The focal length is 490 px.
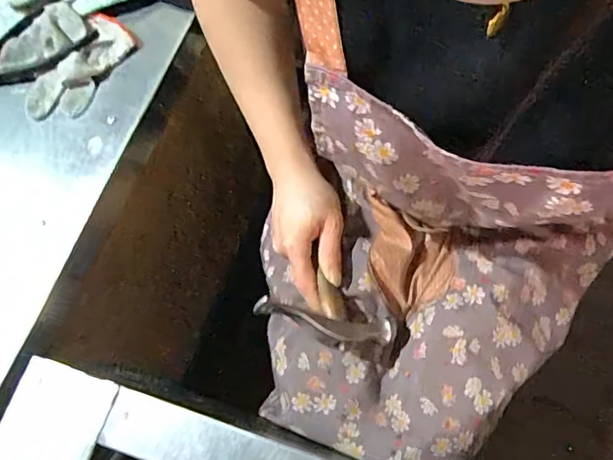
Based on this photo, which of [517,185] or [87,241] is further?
[87,241]

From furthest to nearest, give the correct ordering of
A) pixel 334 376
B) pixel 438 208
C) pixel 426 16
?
pixel 334 376
pixel 438 208
pixel 426 16

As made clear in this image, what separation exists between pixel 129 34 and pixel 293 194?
26.7cm

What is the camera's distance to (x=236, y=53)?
0.476 m

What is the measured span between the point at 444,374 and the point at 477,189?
0.679 feet

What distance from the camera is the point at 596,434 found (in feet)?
3.314

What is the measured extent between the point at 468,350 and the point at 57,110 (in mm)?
479

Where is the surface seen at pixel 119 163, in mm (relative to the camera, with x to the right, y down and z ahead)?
(-189, -66, 525)

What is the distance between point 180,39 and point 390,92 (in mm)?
361

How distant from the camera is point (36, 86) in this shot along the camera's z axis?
0.546 meters

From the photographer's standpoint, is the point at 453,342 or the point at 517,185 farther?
the point at 453,342

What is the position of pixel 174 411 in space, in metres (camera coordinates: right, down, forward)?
(-0.107, 0.149, 0.402)

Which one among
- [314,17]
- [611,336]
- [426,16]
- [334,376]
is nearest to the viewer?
[426,16]

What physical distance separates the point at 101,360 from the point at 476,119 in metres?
0.427

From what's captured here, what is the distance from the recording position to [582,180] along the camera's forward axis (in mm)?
252

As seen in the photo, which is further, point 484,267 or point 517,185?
point 484,267

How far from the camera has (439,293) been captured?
1.604ft

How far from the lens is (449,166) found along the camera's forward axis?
11.79 inches

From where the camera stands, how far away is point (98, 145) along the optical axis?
0.527 meters

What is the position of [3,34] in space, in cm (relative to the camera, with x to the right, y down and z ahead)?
(-32.2, -20.8, 57.4)

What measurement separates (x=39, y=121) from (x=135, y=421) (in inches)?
12.78

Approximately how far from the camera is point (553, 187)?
27.4 centimetres

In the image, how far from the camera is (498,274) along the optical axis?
0.475 m
